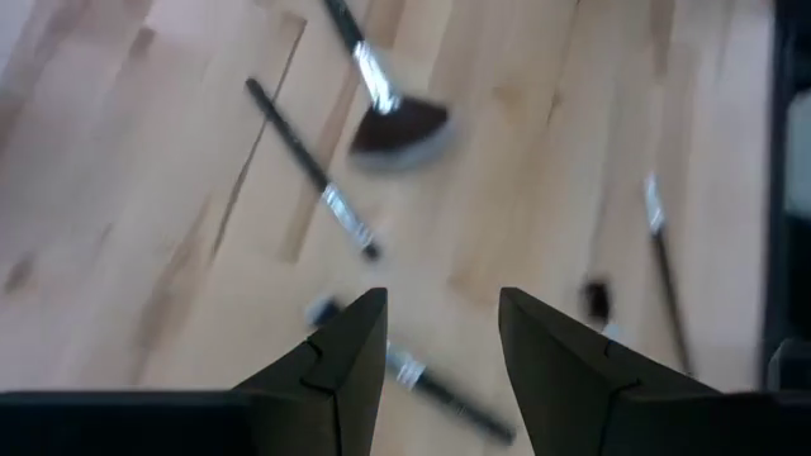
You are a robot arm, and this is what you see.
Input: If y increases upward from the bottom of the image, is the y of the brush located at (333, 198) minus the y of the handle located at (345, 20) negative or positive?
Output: negative
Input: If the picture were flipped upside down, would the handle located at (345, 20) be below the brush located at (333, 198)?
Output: yes
